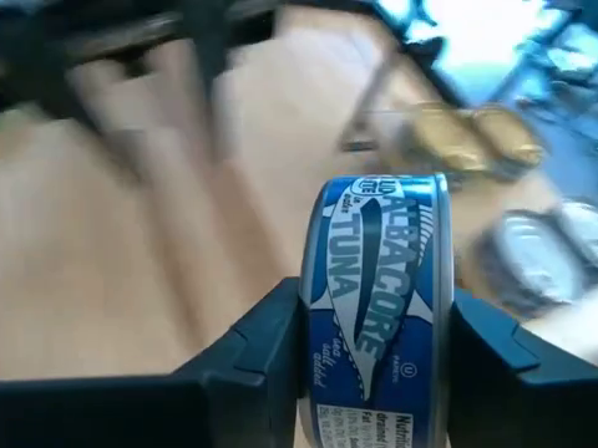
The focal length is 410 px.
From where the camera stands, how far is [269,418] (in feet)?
0.20

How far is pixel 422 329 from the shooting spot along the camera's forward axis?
7.9 centimetres

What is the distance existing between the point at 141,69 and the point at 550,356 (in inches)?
9.33

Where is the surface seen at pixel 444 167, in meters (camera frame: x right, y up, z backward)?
(0.125, 0.049, -0.339)

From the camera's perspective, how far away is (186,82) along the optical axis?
16.05 inches

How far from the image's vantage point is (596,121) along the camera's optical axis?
109.01 inches

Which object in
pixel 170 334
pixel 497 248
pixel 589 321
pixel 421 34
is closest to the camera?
pixel 170 334

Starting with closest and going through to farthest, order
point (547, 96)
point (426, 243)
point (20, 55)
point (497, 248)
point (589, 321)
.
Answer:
point (426, 243), point (20, 55), point (497, 248), point (589, 321), point (547, 96)

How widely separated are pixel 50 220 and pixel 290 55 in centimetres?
33.6

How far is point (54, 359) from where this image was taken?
237mm

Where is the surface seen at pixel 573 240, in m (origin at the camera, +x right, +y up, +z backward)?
(0.237, -0.015, -0.331)

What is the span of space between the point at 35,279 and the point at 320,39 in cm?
44.8

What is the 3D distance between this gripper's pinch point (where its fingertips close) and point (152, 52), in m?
0.19

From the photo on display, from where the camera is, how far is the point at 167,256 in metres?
0.29

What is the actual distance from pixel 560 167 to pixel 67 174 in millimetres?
2655

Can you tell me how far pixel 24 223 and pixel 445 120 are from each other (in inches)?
13.60

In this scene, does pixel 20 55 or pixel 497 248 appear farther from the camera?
pixel 497 248

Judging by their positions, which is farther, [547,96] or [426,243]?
[547,96]

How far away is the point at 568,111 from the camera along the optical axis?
9.316 ft

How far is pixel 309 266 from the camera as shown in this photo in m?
0.09

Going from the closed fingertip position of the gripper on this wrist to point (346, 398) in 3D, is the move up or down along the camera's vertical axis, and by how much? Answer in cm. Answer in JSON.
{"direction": "down", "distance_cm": 1.7}

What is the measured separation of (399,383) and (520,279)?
249 millimetres

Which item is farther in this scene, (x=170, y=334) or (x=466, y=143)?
(x=466, y=143)

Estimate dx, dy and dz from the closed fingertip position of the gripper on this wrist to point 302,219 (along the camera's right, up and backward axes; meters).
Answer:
(-0.016, 0.023, -0.245)

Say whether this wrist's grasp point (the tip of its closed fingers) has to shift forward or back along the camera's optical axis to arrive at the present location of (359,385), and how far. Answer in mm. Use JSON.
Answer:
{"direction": "back", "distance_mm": 26}

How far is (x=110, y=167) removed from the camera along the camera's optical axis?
12.73 inches

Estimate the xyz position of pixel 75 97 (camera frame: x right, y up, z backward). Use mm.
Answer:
(-101, 58, -193)
